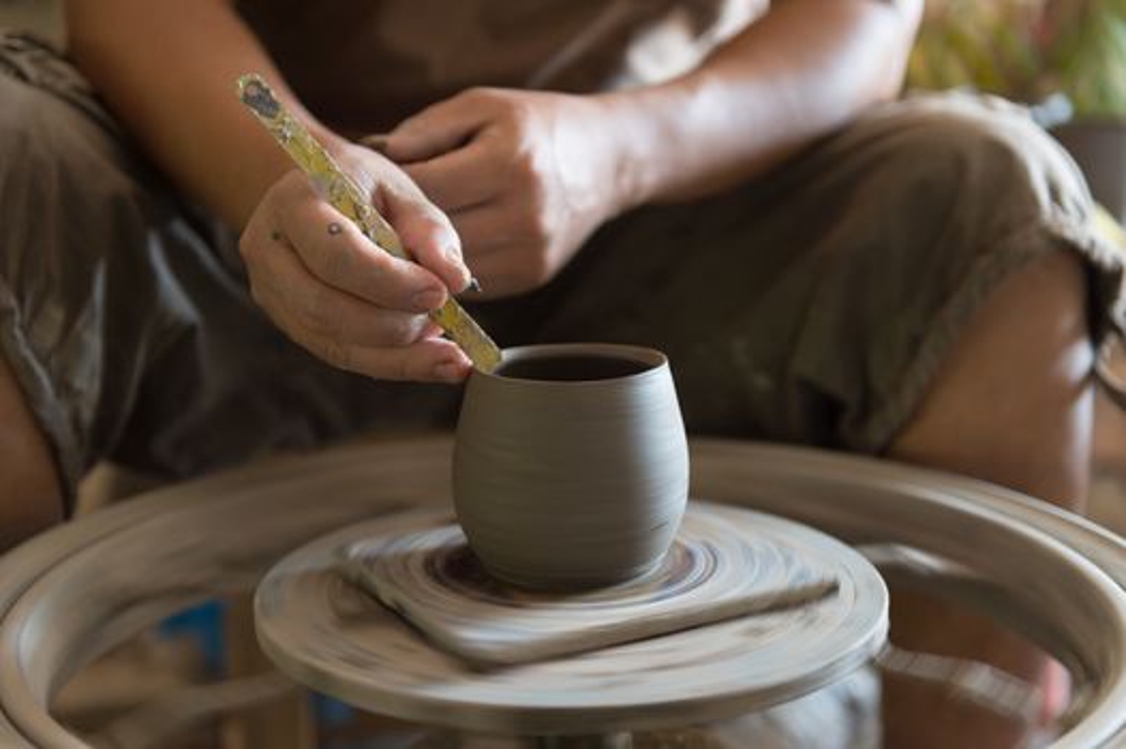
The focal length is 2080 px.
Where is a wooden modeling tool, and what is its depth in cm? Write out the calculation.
Position in the image: (356, 208)
Endpoints: (240, 78), (495, 367)
Apparent size = √((495 − 240)² + (367 − 78)²) = 385 px
Real size ≈ 15.2 cm
Distance = focal length × real size ÷ apparent size = 2080 × 15.2 ÷ 385 = 82.1 cm
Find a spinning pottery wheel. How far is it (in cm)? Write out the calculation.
Position in the image: (572, 683)
Endpoints: (264, 645), (885, 632)
Apparent size = √((885 − 264)² + (645 − 632)²) = 621 px
Real size ≈ 24.3 cm
Distance = focal length × real size ÷ apparent size = 2080 × 24.3 ÷ 621 = 81.4 cm
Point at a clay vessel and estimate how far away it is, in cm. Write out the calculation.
Position in the image: (570, 465)
Endpoints: (531, 587), (609, 345)
Apparent size = √((609 − 531)² + (587 − 345)²) = 254 px
Real size ≈ 10.3 cm
Distance = focal length × real size ÷ apparent size = 2080 × 10.3 ÷ 254 = 84.3 cm
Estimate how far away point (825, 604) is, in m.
0.861
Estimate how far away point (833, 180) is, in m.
1.142
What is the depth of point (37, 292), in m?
0.992
